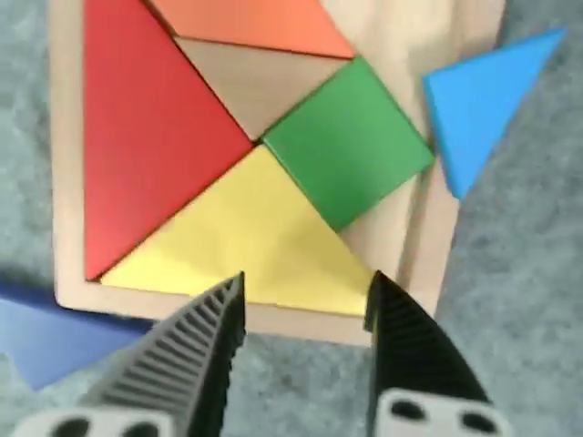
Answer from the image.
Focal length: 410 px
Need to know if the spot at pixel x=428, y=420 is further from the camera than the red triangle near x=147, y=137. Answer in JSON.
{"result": false}
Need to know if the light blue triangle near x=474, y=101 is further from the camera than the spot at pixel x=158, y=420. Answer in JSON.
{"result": true}
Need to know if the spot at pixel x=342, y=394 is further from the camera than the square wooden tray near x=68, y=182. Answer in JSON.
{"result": true}
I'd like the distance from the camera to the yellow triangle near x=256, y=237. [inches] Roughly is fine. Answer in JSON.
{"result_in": 5}
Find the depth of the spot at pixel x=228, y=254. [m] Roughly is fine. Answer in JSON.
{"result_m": 0.13}
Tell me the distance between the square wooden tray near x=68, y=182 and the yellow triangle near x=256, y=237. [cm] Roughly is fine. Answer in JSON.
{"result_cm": 6}
